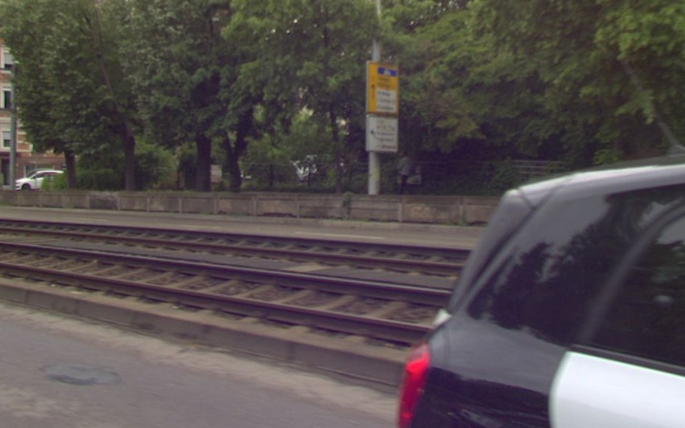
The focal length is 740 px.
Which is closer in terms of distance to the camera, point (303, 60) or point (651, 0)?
point (651, 0)

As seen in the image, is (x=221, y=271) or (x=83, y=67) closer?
(x=221, y=271)

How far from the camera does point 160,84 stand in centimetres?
2915

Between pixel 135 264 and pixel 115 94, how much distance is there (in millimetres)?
27019

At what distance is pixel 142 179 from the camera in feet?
140

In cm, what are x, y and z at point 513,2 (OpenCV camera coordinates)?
(456, -549, 1961)

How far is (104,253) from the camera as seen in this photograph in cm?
1167

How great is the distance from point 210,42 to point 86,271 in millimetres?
19816

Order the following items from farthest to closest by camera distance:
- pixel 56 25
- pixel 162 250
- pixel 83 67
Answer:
pixel 83 67 → pixel 56 25 → pixel 162 250

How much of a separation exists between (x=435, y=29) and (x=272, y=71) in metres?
7.99

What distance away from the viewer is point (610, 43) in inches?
716

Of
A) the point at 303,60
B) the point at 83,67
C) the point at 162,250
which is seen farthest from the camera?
the point at 83,67

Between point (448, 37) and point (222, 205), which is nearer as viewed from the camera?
point (222, 205)

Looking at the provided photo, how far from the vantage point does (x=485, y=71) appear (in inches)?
1025

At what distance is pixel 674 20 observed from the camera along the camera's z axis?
17.3m

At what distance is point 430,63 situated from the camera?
27016mm

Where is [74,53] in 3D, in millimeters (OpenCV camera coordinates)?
(-12828, -7504, 35058)

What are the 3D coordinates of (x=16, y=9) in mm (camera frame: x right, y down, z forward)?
(-16172, -9849, 36052)

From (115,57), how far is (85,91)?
243 cm

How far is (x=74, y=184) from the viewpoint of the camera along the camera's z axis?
41.5m

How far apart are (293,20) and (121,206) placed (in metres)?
12.0

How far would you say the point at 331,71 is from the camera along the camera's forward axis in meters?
26.4

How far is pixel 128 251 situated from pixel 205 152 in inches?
821
